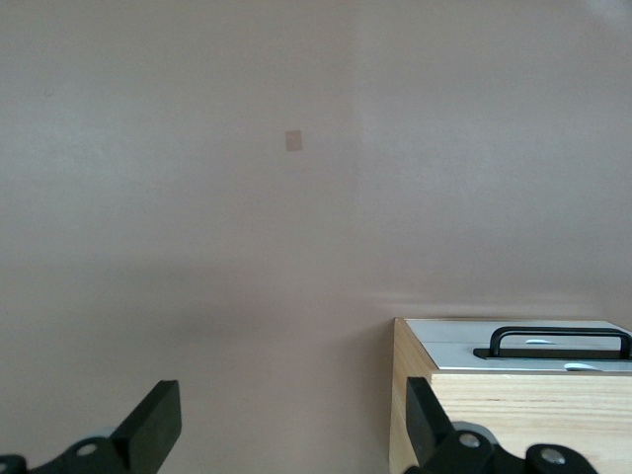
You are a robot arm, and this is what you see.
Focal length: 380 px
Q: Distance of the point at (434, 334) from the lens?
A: approx. 20.7 in
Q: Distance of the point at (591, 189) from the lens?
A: approx. 22.8 in
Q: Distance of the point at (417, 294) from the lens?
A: approx. 23.5 in
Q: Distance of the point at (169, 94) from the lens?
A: approx. 22.2 in
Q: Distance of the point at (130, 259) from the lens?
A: approx. 23.3 in
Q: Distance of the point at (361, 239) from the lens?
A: approx. 23.1 in
